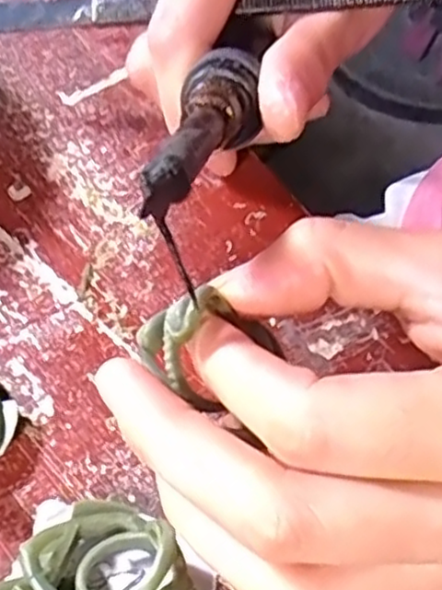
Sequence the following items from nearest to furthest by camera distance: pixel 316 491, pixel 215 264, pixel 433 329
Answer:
pixel 316 491
pixel 433 329
pixel 215 264

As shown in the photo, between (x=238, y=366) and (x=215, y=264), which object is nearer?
(x=238, y=366)

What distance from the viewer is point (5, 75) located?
246 millimetres

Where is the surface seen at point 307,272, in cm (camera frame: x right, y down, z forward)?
(1.7, -0.4, 14.2)

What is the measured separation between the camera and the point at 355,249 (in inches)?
5.60

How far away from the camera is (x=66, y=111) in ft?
0.778

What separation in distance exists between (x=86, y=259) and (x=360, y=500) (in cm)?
11.9

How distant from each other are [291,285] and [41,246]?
9.2cm

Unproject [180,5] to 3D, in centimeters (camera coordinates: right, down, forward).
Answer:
(-1.1, -7.2, 18.8)

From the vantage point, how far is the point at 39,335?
0.187m

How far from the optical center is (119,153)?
228mm

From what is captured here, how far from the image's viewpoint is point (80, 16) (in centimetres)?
20.7

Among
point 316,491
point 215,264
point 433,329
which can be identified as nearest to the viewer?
point 316,491

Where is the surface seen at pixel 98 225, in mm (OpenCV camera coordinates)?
(-37, -20, 211)

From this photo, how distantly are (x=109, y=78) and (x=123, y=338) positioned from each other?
0.104 meters

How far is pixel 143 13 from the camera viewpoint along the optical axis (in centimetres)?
20.4

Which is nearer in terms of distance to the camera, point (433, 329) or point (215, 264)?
point (433, 329)

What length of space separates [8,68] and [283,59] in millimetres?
114

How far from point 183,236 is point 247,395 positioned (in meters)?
0.093

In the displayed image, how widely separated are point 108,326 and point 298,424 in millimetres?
88

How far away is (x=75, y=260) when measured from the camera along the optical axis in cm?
20.2

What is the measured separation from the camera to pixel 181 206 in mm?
215
